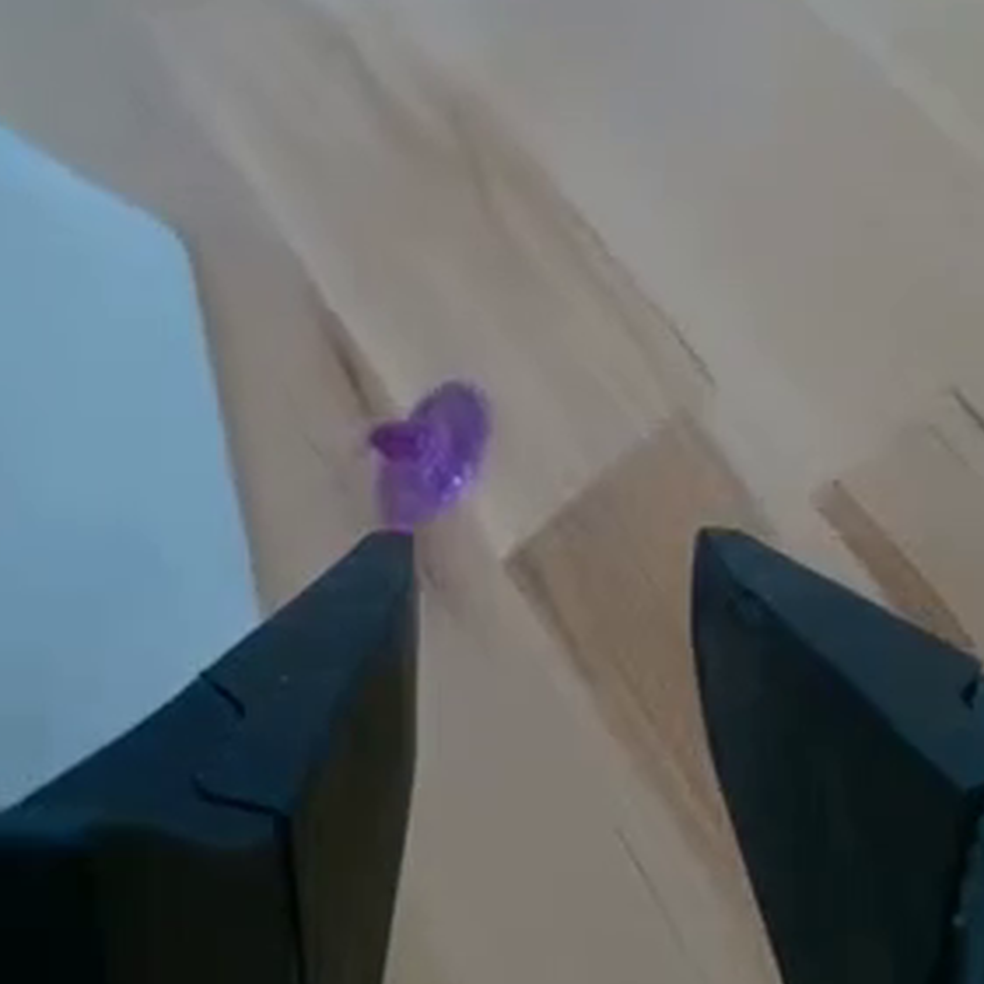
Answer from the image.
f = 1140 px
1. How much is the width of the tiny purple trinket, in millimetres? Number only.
16
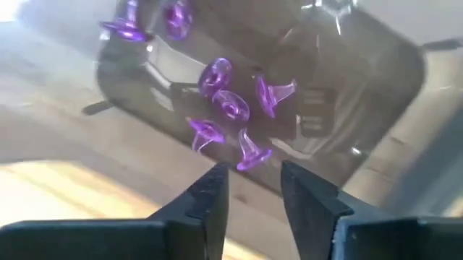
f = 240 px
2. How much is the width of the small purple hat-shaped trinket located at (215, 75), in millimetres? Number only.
16
